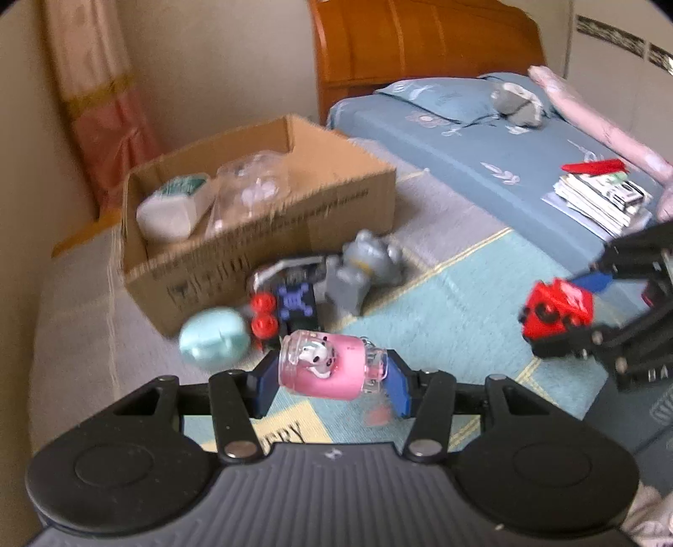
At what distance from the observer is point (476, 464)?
50 mm

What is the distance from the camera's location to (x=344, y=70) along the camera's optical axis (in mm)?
995

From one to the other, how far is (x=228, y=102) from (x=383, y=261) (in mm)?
1140

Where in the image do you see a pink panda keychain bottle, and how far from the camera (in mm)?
[328, 370], 129 mm

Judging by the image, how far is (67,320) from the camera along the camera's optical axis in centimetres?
25.4

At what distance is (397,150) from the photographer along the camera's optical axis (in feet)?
2.761

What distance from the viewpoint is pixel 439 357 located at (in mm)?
225

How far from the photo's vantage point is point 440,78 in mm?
1040

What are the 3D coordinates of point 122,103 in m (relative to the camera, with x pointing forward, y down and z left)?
(0.613, -0.491, 0.575)

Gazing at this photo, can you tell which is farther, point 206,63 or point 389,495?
point 206,63

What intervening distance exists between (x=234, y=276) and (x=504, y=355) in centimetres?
22.7

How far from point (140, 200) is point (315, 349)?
1.139ft

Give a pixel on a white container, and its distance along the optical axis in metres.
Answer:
(173, 208), 0.283 metres

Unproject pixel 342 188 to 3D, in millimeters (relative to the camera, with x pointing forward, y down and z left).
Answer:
(245, -76, -8)

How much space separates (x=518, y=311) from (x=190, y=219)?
0.329 metres

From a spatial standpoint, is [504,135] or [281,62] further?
[281,62]

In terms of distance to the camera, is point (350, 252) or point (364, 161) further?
point (364, 161)

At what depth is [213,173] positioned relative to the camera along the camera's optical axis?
408 millimetres

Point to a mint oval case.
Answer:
[213, 343]

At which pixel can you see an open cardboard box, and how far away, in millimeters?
(261, 236), 233 millimeters

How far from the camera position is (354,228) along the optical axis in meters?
0.283

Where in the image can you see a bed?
(484, 139)
